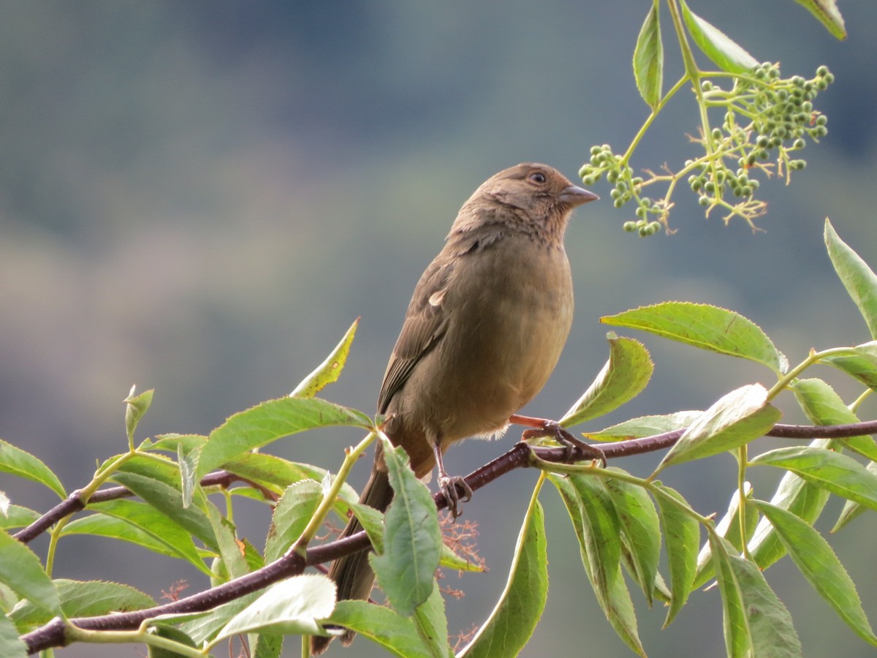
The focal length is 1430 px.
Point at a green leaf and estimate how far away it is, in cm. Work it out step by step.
Pixel: (705, 330)
Endpoints: (601, 317), (784, 356)
Apparent size = sqrt((784 - 601)^2 + (356 - 317)^2) = 187 px
Physical size ≈ 6.4 cm
Depth = focal length * physical size / apparent size = 1430 * 6.4 / 187 = 48.9 cm
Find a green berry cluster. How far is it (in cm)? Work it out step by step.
Pixel: (726, 146)
Endpoints: (615, 206), (833, 80)
Apparent size = sqrt((833 - 615)^2 + (206 - 80)^2) = 252 px
Physical size ≈ 10.6 cm
Depth = focal length * physical size / apparent size = 1430 * 10.6 / 252 = 60.2 cm
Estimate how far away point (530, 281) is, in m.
0.764
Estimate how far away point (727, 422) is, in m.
0.459
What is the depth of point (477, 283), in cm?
76.8
